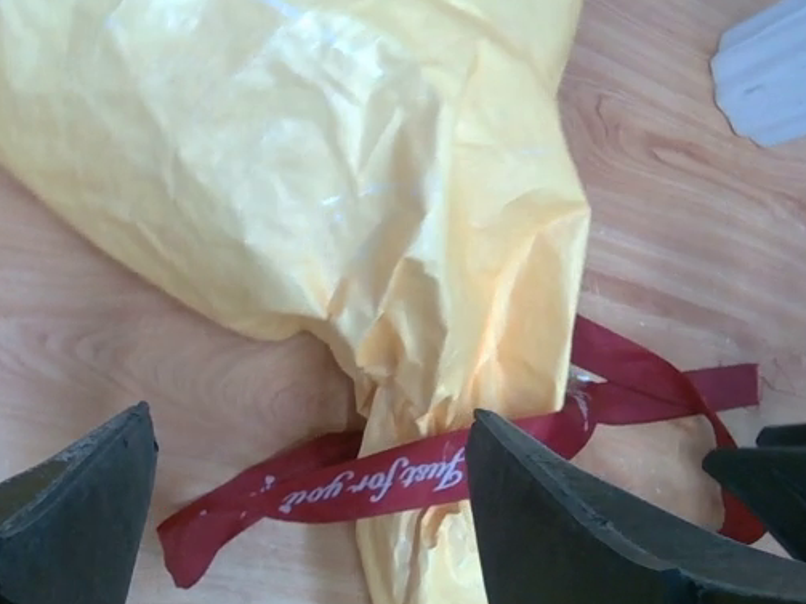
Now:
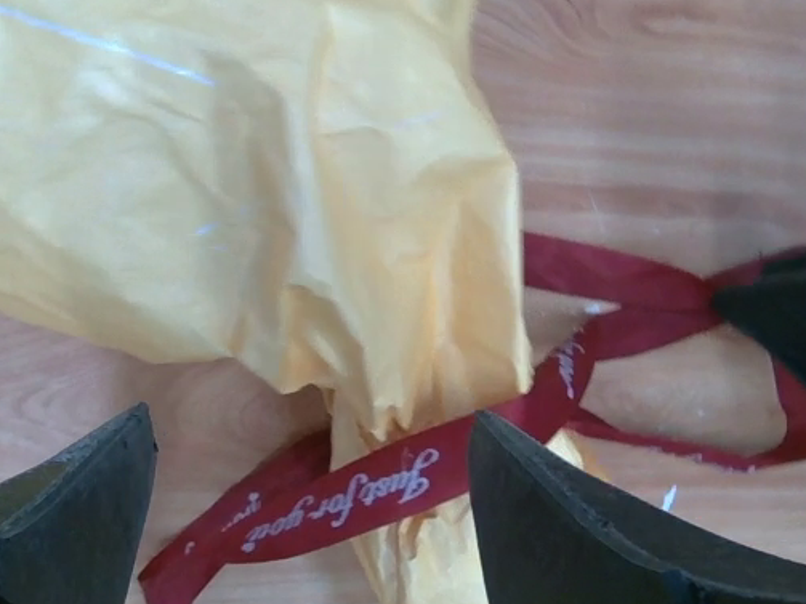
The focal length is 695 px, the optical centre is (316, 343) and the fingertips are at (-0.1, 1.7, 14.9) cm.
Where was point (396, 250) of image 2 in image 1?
[479, 260]
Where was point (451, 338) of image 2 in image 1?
[496, 355]
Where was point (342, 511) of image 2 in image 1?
[381, 489]
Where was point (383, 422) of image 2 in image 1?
[430, 415]
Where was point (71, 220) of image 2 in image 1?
[220, 161]
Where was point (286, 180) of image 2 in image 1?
[426, 167]
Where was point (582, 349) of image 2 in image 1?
[590, 400]
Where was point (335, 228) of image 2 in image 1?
[450, 220]
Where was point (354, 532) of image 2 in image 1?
[388, 511]
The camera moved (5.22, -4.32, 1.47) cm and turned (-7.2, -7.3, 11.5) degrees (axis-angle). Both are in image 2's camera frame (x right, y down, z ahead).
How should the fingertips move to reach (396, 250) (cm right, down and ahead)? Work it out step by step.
Same point in image 1: (479, 260)
Lens distortion: small
Without the rotation = (479, 260) rotated by (7.2, 7.3, -11.5) degrees = (551, 123)
Shift in x = 551 − 396 = 155 px
Pixels from centre = 551 − 316 = 235 px
Depth = (focal length × move right − pixels from centre × move ahead) / shift = (695 × 5.22 − 235 × 1.47) / 155 = (3627.9 − 345.45) / 155 = 3282.45 / 155 = 21.2 cm
Right of the camera = (x − centre x) × depth / focal length = (396 − 316) × 21.2 / 695 = 2.4 cm
Down from the camera = (y − centre y) × depth / focal length = (250 − 343) × 21.2 / 695 = -2.8 cm
From the fingertips = (right, down, depth) − fingertips = (2.4, -2.8, 21.2) − (-0.1, 1.7, 14.9) = (2.5, -4.5, 6.3) cm
Would the fingertips close on that exact spot? no
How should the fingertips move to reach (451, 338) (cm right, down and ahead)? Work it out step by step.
Same point in image 1: (496, 355)
Lens distortion: small
Without the rotation = (496, 355) rotated by (7.2, 7.3, -11.5) degrees = (586, 219)
Shift in x = 586 − 451 = 135 px
Pixels from centre = 586 − 316 = 270 px
Depth = (focal length × move right − pixels from centre × move ahead) / shift = (695 × 5.22 − 270 × 1.47) / 135 = (3627.9 − 396.9) / 135 = 3231 / 135 = 23.9 cm
Right of the camera = (x − centre x) × depth / focal length = (451 − 316) × 23.9 / 695 = 4.6 cm
Down from the camera = (y − centre y) × depth / focal length = (338 − 343) × 23.9 / 695 = -0.2 cm
From the fingertips = (right, down, depth) − fingertips = (4.6, -0.2, 23.9) − (-0.1, 1.7, 14.9) = (4.7, -1.9, 9.0) cm
Would the fingertips close on that exact spot? no
